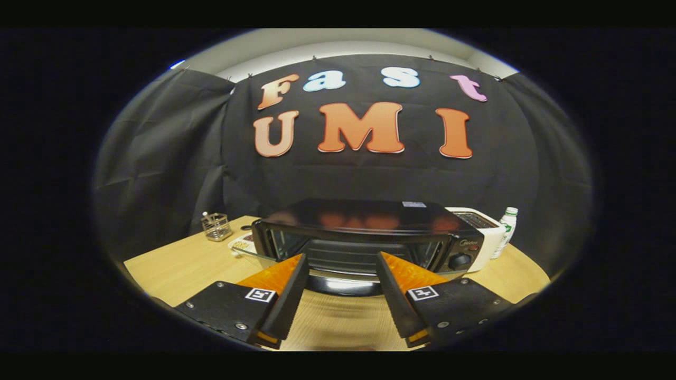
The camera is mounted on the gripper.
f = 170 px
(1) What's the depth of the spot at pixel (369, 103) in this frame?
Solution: Somewhere near 63.1 centimetres.
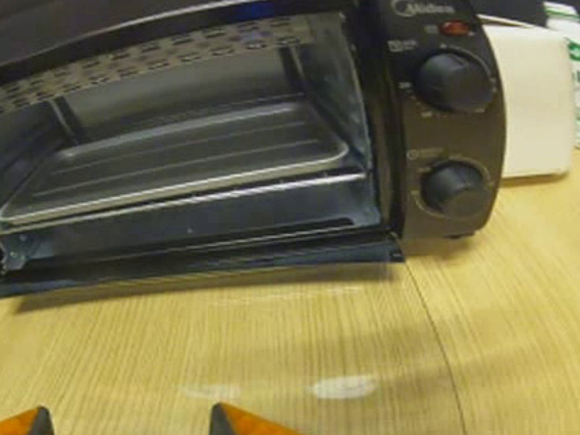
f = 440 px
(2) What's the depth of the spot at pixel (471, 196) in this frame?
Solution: Somewhere near 21.7 centimetres.
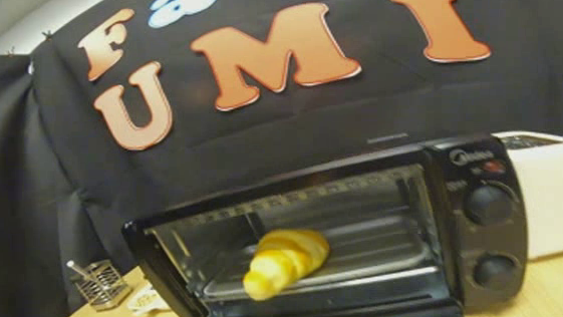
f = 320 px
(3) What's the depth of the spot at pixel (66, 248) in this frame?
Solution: Somewhere near 97.5 centimetres.
